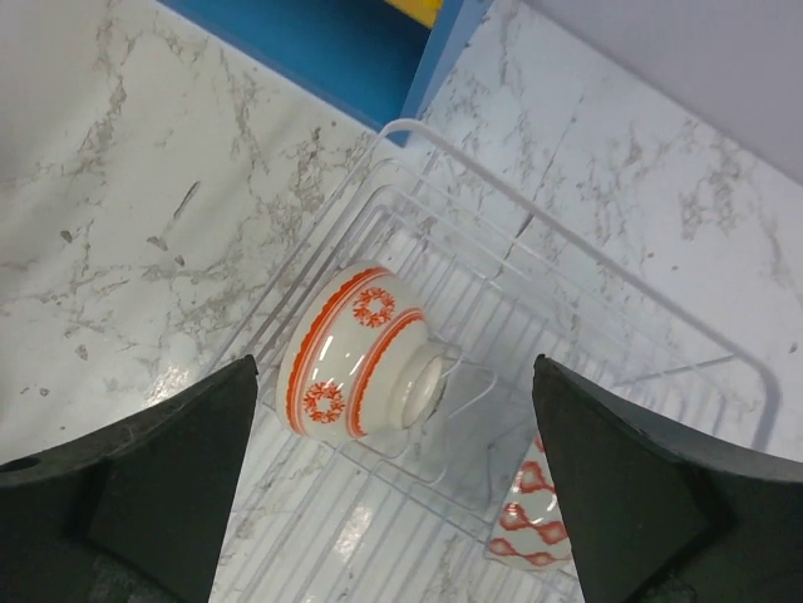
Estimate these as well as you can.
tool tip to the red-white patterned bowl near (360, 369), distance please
0.106 meters
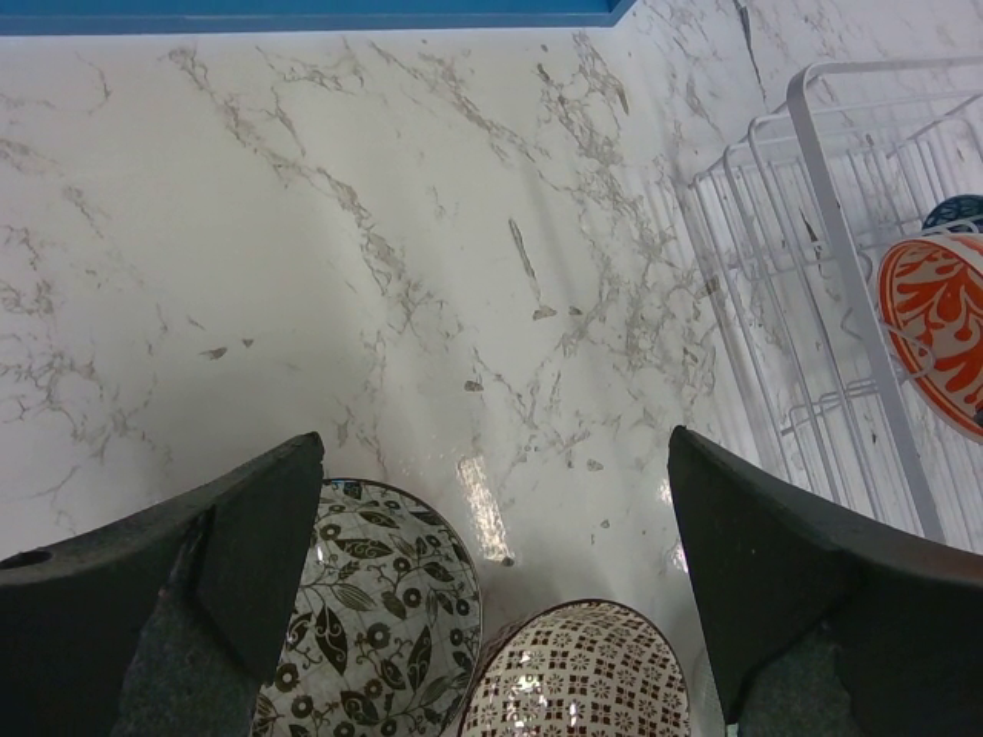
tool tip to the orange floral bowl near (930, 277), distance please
0.269 meters
